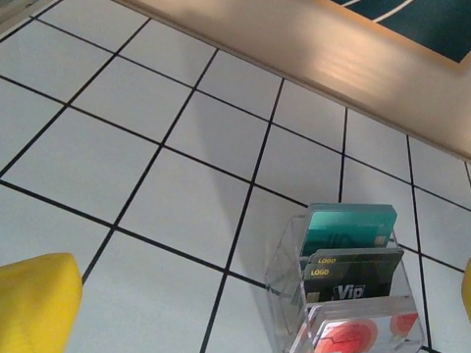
If the end effector should aim straight at the red-pink card at (355, 338), what in-plane move is needed? Answer in a sentence. The in-plane displacement between the gripper axis and the red-pink card at (355, 338) amounts to 6.4cm right and 18.7cm down.
in gripper-cam coordinates, is the black card at (355, 279) an up move or a down move? Answer in a sentence. To face the black card at (355, 279) head-on, the arm should shift in its camera frame down.
what is distance of the red-pink card at (355, 338) to the camera
Answer in a sentence. The picture puts the red-pink card at (355, 338) at a depth of 28.1cm.
how far ahead of the gripper tips is the teal card at (350, 228) along its axis
Answer in a sentence. Counting only the direction the gripper points, the teal card at (350, 228) is ahead of the jaw tips by 18.4cm.
How far sideways must you move the gripper to be aligned with the teal card at (350, 228)? Answer in a sentence. Lining my fingers up with the teal card at (350, 228) takes a sideways move of 6.8cm right.
How far do I shift left or right to line up with the black card at (355, 279)? Answer in a sentence. In the left-right direction, the black card at (355, 279) is displaced from the claw by 6.9cm right.
